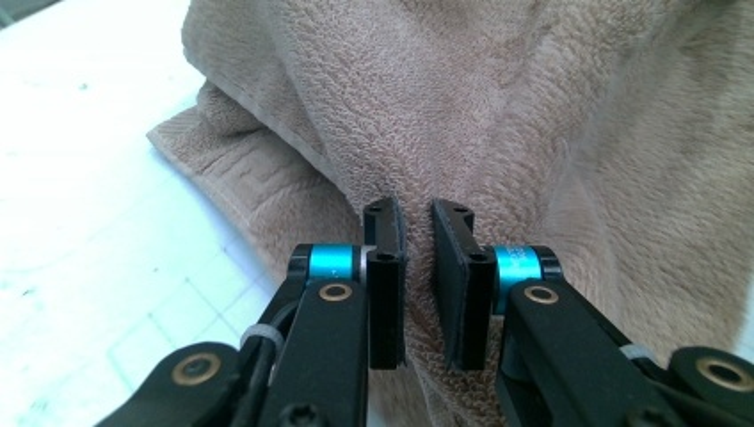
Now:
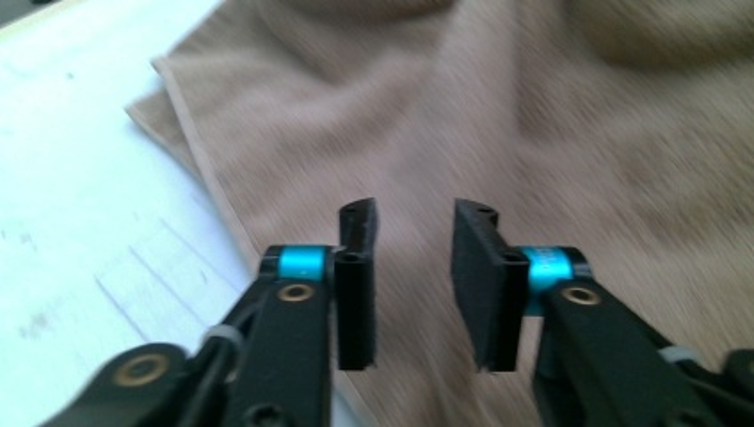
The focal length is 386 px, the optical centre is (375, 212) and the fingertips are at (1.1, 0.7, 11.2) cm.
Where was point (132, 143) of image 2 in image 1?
[155, 170]
